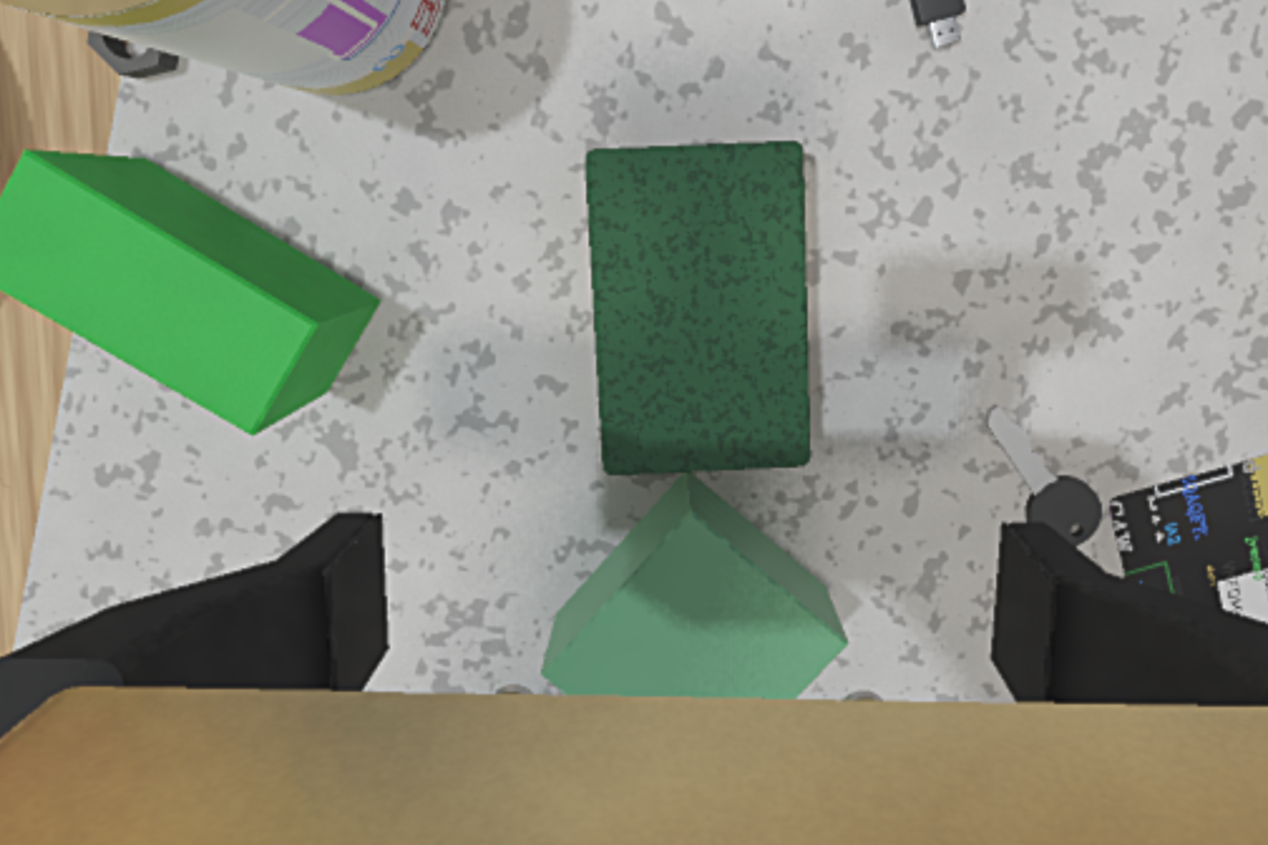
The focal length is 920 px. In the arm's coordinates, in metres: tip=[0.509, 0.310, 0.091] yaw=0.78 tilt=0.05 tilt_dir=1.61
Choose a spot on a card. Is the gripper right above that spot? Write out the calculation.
Card: at (1218, 541)
Spot straight below the gripper: (679, 420)
Error right in the picture ~ 0.169 m
Error up in the picture ~ -0.044 m
Picture right, in the arm's axes = (cos(yaw), sin(yaw)) = (cos(0.78), sin(0.78)) = (0.711, 0.703)
Picture up, in the arm's axes = (-sin(yaw), cos(yaw)) = (-0.703, 0.711)
Move = error right * picture right + error up * picture up = 0.169 * (0.711, 0.703) + (-0.044) * (-0.703, 0.711) = (0.151, 0.088) m
Goal = tip + move = (0.509, 0.310) + (0.151, 0.088) = (0.660, 0.398) m
Distance to move = sqrt(0.151**2 + 0.088**2) = 0.175 m
Lined up (within 0.02 m)? 0.175 >= 0.02, so no
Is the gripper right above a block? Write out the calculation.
Block: at (695, 612)
Spot straight below the gripper: (679, 420)
Error right in the picture ~ 0.005 m
Error up in the picture ~ -0.049 m
Picture right, in the arm's axes = (cos(yaw), sin(yaw)) = (cos(0.78), sin(0.78)) = (0.711, 0.703)
Picture up, in the arm's axes = (-sin(yaw), cos(yaw)) = (-0.703, 0.711)
Move = error right * picture right + error up * picture up = 0.005 * (0.711, 0.703) + (-0.049) * (-0.703, 0.711) = (0.038, -0.031) m
Goal = tip + move = (0.509, 0.310) + (0.038, -0.031) = (0.547, 0.279) m
Distance to move = sqrt(0.038**2 + (-0.031)**2) = 0.049 m
Lined up (within 0.02 m)? 0.049 >= 0.02, so no
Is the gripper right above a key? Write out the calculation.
Key: at (1047, 489)
Spot straight below the gripper: (679, 420)
Error right in the picture ~ 0.113 m
Error up in the picture ~ -0.026 m
Picture right, in the arm's axes = (cos(yaw), sin(yaw)) = (cos(0.78), sin(0.78)) = (0.711, 0.703)
Picture up, in the arm's axes = (-sin(yaw), cos(yaw)) = (-0.703, 0.711)
Move = error right * picture right + error up * picture up = 0.113 * (0.711, 0.703) + (-0.026) * (-0.703, 0.711) = (0.099, 0.061) m
Goal = tip + move = (0.509, 0.310) + (0.099, 0.061) = (0.608, 0.371) m
Distance to move = sqrt(0.099**2 + 0.061**2) = 0.116 m
Lined up (within 0.02 m)? 0.116 >= 0.02, so no
